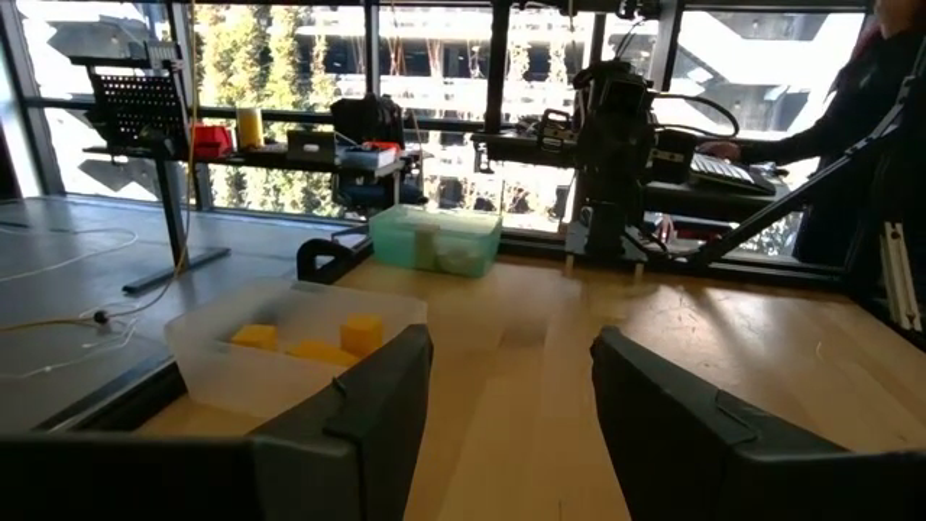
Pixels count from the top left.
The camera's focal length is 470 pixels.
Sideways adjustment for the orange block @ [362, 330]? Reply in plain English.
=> Maybe 10.8 centimetres left.
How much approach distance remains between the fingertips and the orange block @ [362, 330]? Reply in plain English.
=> 28.8 centimetres more.
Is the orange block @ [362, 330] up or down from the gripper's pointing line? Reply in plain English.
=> Move down.
